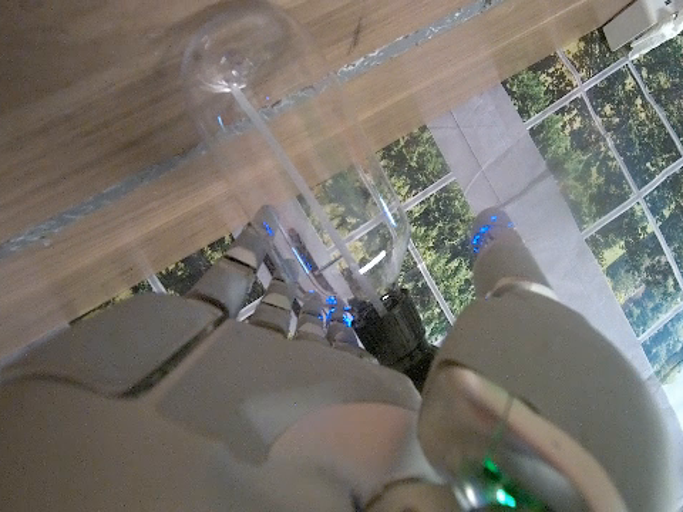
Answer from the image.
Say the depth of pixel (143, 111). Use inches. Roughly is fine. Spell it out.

Six inches

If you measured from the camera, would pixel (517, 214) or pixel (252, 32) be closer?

Pixel (252, 32)

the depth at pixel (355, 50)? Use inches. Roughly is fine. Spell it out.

Seven inches

